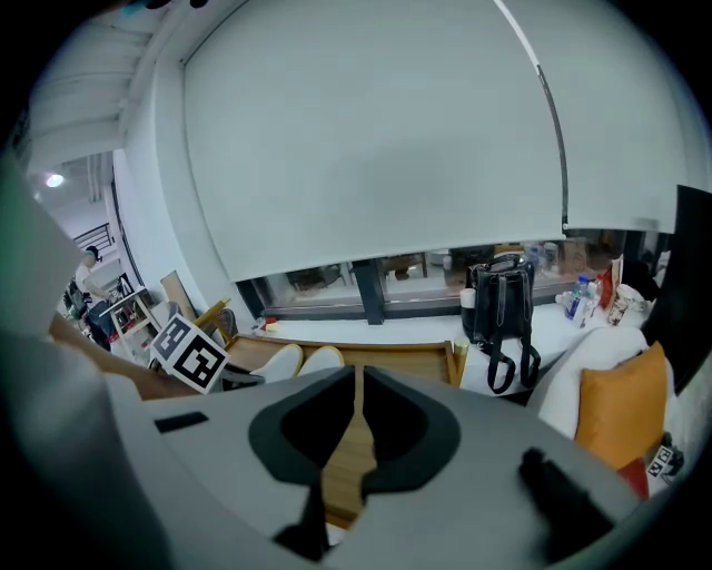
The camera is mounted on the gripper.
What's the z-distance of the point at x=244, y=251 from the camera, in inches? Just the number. 31.6
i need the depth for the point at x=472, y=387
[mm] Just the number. 492
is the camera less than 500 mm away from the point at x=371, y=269 no
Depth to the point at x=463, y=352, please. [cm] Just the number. 23.8
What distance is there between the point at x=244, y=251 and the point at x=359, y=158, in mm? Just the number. 744
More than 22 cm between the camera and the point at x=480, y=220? yes
